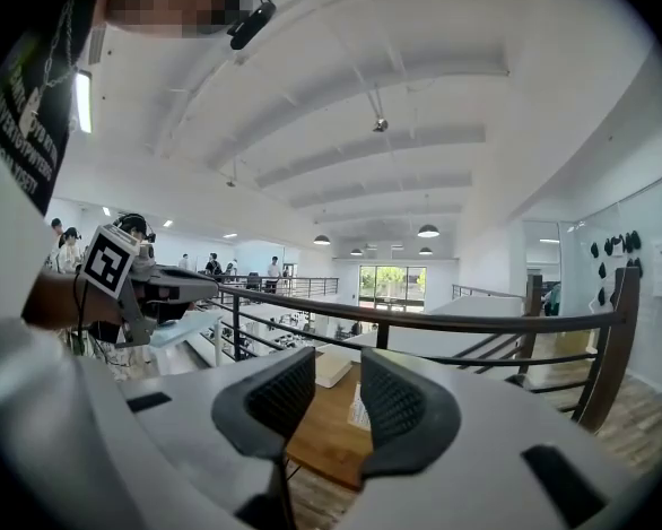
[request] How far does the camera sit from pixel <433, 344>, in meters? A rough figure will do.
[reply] 1.86 m.
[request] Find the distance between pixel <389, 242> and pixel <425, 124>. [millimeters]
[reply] 4160 mm.
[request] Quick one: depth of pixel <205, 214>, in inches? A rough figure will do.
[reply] 149 in.
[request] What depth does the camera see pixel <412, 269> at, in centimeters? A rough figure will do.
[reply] 560 cm.
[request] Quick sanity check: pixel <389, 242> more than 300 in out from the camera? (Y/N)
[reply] N.
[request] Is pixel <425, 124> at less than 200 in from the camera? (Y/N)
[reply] Y.
